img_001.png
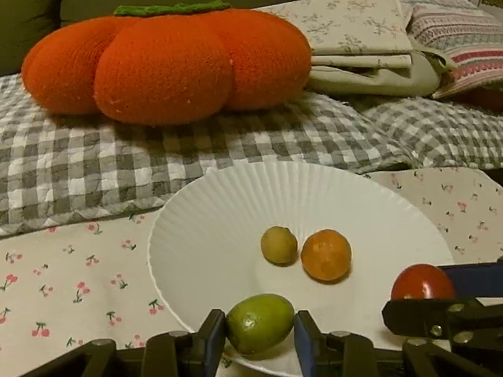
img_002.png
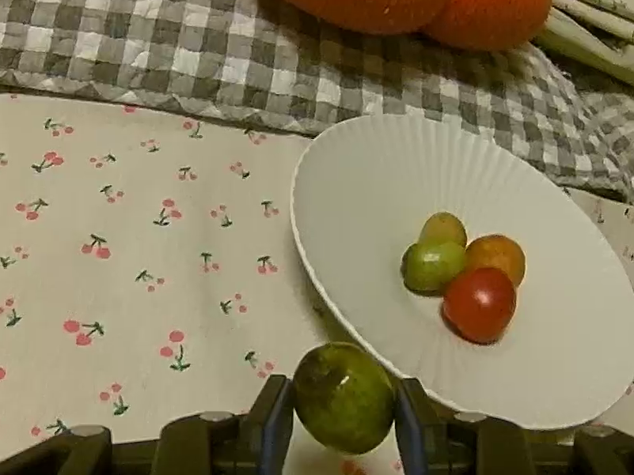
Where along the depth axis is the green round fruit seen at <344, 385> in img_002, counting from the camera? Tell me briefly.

Somewhere near 14.8 cm.

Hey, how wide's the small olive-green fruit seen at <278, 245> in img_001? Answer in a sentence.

That'd be about 2.8 cm.

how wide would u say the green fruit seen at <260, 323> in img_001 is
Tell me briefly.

About 3.2 cm across.

